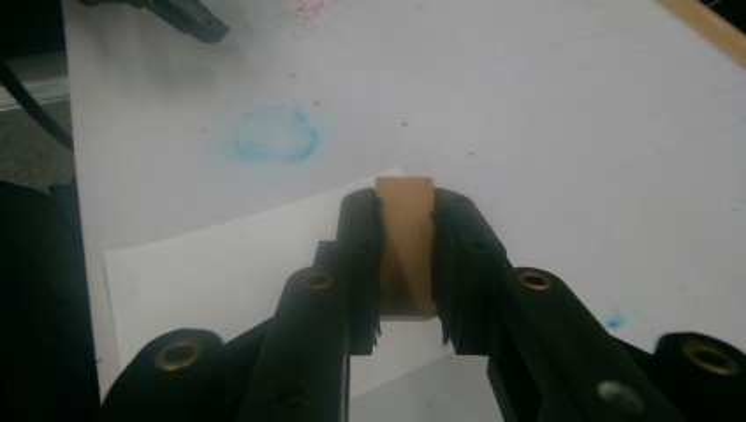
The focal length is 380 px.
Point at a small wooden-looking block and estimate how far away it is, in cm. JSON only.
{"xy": [405, 192], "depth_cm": 9.8}
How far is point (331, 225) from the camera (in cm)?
20.0
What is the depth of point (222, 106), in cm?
23.4
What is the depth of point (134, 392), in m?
0.05
